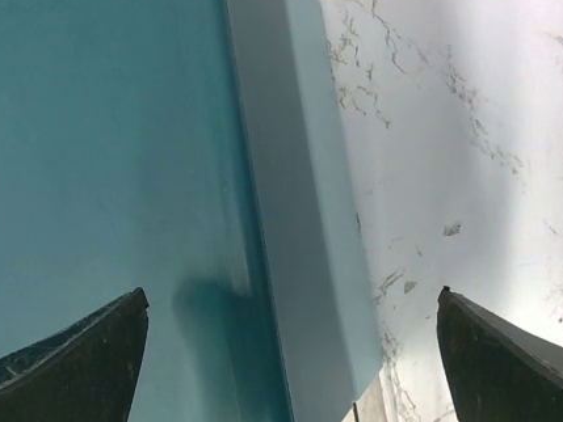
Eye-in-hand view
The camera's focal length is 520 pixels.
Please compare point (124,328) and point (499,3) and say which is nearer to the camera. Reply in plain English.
Point (124,328) sits closer.

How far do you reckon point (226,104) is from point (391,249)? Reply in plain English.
roughly 170 millimetres

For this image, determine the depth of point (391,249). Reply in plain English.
298 millimetres, roughly.

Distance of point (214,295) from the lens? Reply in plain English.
157 millimetres or so.

